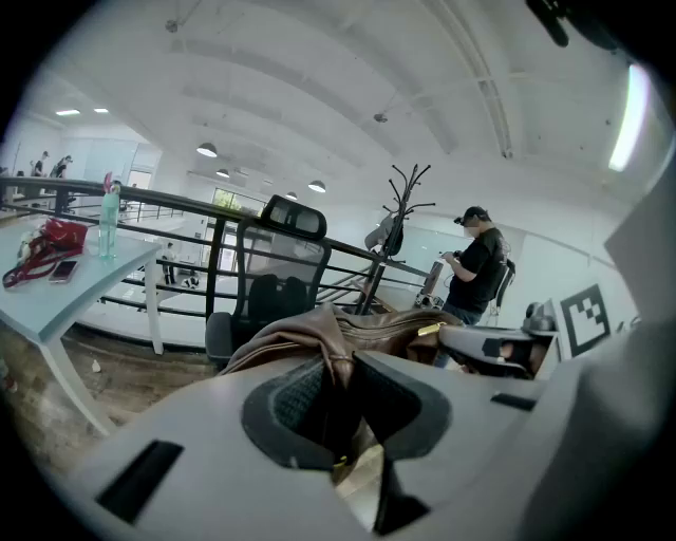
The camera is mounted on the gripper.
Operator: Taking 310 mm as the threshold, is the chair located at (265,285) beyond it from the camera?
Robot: Yep
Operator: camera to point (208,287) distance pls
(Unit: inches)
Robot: 34.6 in
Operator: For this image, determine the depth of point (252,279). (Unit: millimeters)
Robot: 695 mm
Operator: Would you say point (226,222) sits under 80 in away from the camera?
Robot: Yep
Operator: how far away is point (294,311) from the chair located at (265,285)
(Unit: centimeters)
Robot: 21.4 cm
